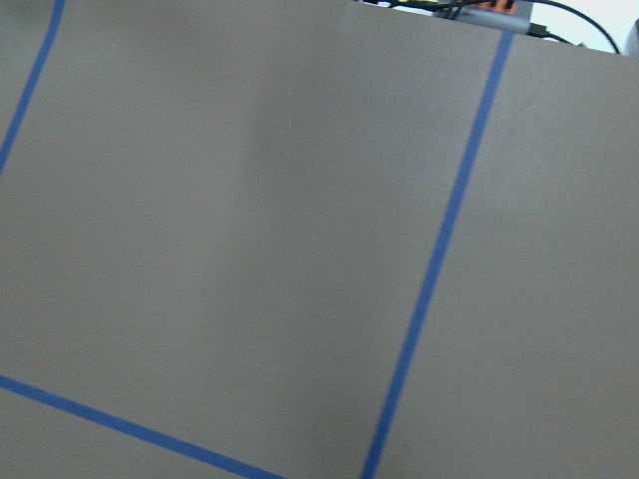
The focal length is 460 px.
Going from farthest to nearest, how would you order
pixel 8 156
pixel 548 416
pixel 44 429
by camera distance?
pixel 8 156, pixel 44 429, pixel 548 416

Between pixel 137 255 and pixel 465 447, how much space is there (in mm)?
312

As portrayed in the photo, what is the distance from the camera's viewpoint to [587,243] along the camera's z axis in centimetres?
37.2

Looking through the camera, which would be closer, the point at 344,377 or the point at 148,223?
the point at 344,377

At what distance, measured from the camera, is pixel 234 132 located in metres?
0.408

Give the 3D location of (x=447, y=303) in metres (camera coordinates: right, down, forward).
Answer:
(0.104, 0.054, 0.374)

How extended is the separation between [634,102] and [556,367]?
231 millimetres

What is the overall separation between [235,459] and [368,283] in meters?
0.177

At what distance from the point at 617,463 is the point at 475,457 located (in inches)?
4.18

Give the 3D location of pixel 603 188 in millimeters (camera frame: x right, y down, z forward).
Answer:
(233, -41, 377)

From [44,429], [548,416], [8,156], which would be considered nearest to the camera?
[548,416]

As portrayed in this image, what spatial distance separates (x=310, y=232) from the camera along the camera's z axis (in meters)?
0.391

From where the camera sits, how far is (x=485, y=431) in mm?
358

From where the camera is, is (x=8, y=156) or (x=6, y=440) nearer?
(x=6, y=440)

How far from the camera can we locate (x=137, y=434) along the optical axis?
377mm

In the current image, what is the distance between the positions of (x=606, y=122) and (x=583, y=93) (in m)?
0.031

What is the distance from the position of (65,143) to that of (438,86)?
33.8cm

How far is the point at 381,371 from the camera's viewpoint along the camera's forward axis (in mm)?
371

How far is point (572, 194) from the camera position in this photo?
0.379 meters

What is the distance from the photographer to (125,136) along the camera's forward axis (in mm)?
415

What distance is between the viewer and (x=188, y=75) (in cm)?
41.9

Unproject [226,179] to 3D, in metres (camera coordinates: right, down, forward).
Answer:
(-0.082, -0.051, 0.403)
